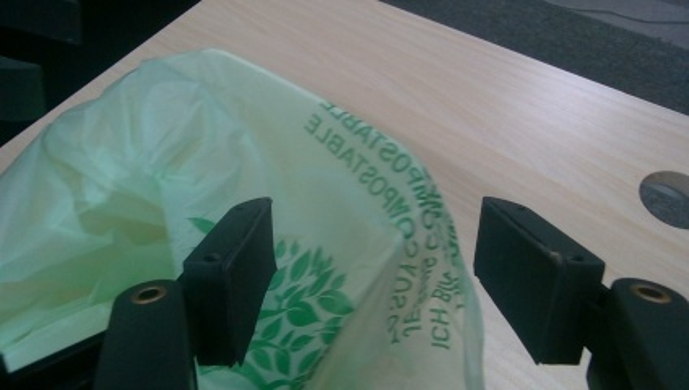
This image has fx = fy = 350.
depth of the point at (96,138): 16.0 cm
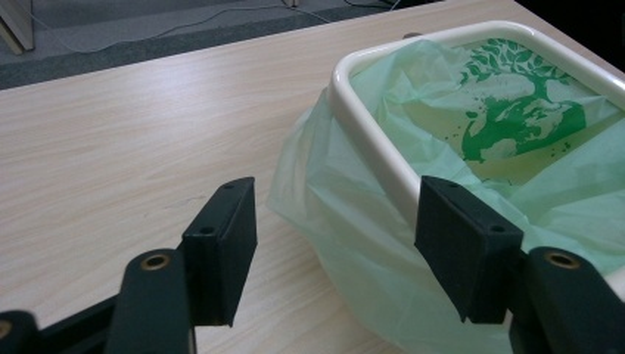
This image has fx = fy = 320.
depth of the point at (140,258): 6.7 cm
